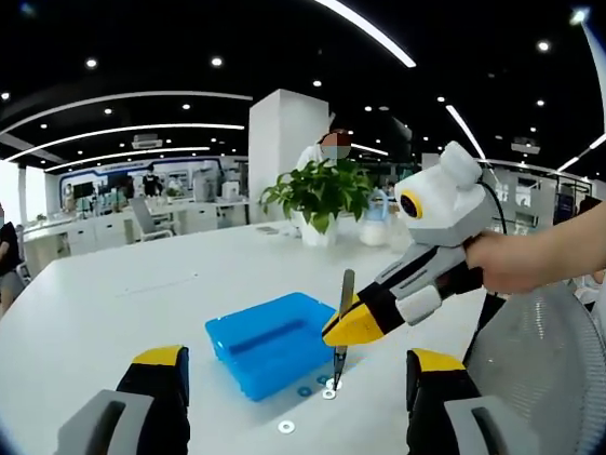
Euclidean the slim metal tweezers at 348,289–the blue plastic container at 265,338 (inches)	7.6
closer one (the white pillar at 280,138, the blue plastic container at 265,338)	blue plastic container
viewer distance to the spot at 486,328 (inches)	10.1
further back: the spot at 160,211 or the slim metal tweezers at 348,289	spot at 160,211
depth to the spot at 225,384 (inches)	8.7
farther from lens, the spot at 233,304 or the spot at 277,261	spot at 277,261
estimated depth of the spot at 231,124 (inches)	178.1
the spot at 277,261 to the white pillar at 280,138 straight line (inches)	103.8
